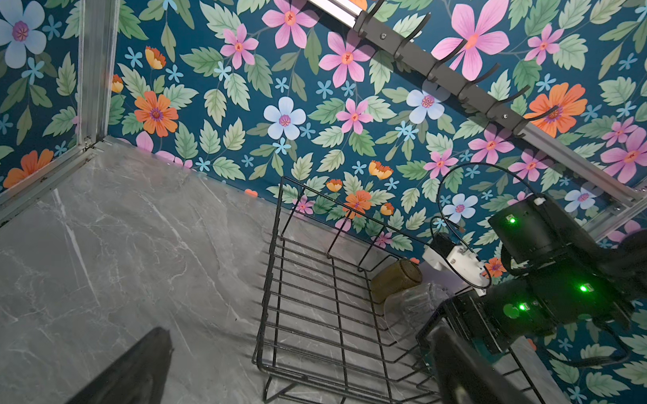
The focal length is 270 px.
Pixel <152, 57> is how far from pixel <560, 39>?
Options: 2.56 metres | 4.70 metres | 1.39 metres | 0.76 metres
0.76 metres

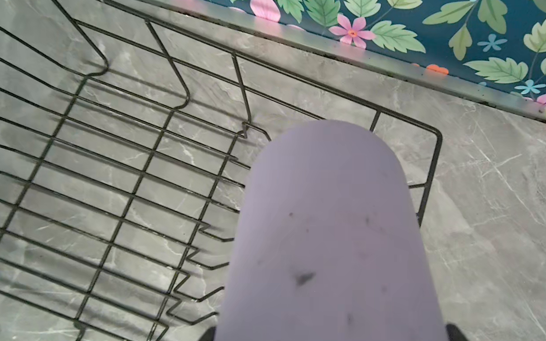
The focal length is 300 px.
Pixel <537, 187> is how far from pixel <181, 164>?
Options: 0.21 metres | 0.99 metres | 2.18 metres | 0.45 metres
0.45 metres

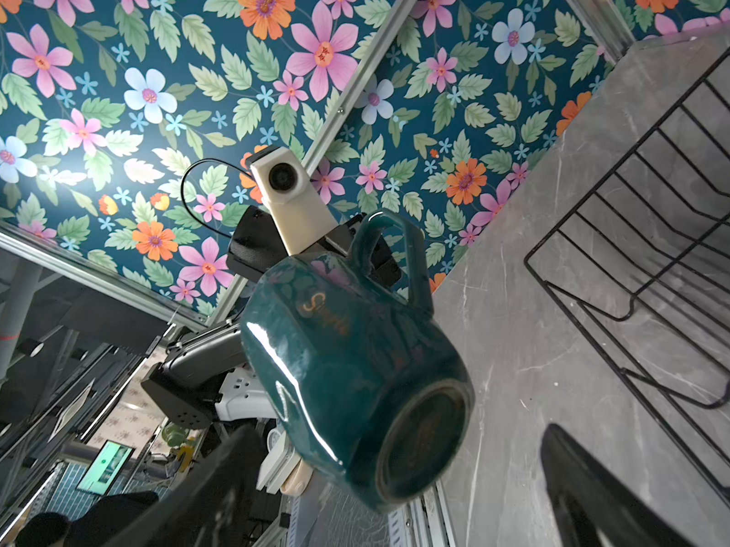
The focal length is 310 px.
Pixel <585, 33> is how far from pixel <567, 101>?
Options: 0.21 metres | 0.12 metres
0.12 metres

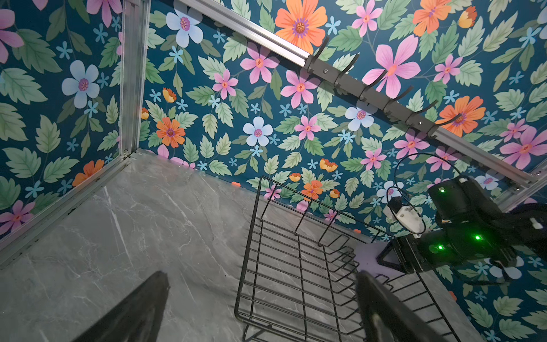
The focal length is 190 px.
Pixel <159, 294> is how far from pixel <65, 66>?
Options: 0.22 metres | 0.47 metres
0.47 metres

